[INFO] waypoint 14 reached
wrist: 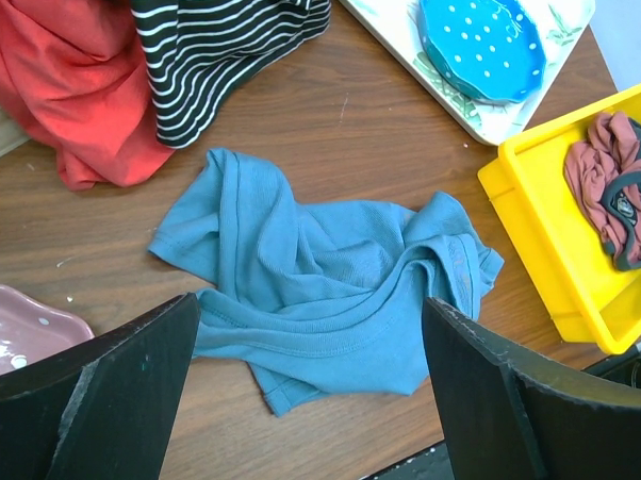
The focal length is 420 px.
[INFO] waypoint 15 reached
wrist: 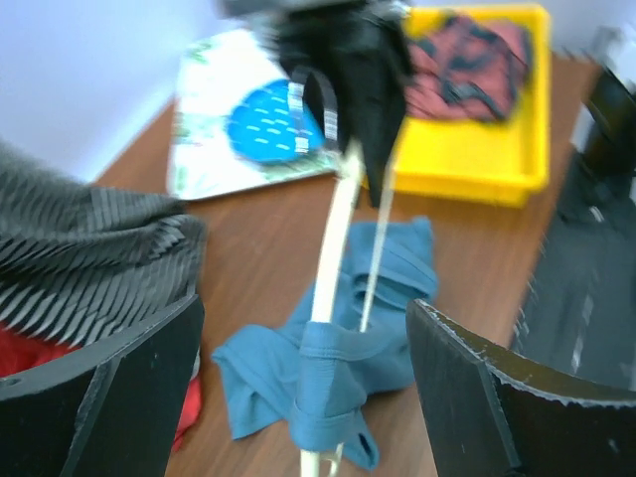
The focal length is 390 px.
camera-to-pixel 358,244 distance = 48 centimeters
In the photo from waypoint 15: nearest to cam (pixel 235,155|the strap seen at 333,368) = The strap seen at 333,368
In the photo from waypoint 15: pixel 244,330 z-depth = 45 centimeters
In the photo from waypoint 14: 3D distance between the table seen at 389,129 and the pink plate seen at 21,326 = 37 centimeters
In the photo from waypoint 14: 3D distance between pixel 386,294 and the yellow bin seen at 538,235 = 20 centimeters
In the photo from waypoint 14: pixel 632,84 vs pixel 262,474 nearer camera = Pixel 262,474
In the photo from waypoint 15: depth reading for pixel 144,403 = 10 centimeters
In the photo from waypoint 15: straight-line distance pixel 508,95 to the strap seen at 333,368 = 54 centimeters
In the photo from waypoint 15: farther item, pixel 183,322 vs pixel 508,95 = Pixel 508,95
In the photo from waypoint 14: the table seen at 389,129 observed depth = 45 centimeters
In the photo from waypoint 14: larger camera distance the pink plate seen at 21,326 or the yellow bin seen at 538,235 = The yellow bin
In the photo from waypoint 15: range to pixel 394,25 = 21 centimeters
